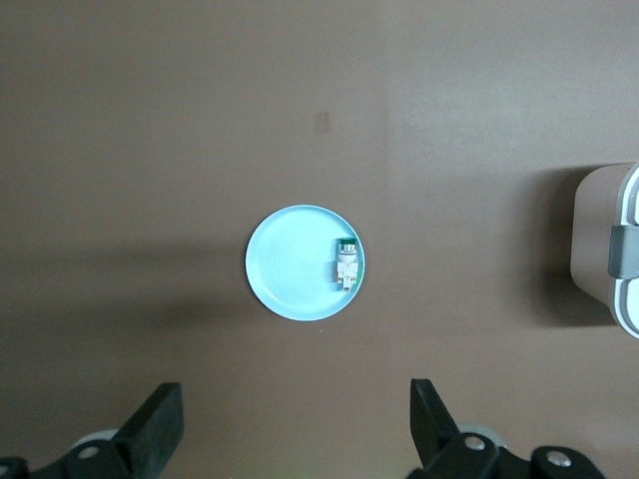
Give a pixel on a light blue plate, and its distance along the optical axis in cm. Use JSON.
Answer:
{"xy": [290, 269], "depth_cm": 61.7}

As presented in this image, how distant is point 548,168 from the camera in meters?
0.58

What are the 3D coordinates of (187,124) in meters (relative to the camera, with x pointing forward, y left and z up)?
(0.583, 0.205, 0.181)

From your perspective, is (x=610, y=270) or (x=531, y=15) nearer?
(x=610, y=270)

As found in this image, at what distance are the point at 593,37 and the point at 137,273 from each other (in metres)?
0.78

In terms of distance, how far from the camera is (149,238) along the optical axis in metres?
0.61

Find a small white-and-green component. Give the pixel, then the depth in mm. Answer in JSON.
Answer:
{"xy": [346, 265], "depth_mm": 584}

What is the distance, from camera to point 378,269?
617mm

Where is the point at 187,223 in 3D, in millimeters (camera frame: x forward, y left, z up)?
(610, 214, 32)

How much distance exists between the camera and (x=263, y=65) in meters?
0.57

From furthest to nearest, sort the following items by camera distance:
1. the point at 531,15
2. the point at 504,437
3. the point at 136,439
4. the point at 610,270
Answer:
the point at 504,437
the point at 531,15
the point at 610,270
the point at 136,439

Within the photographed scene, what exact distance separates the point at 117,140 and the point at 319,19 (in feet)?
1.16

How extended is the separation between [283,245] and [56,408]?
19.65 inches

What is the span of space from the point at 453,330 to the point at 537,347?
14.3cm

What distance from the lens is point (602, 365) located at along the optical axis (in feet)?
2.09

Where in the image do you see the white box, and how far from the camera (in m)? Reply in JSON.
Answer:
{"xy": [599, 248], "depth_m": 0.509}

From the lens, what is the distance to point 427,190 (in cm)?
59.3

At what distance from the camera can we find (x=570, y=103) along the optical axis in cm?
56.7

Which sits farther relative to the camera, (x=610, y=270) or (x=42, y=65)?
(x=42, y=65)

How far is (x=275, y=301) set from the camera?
0.62 metres
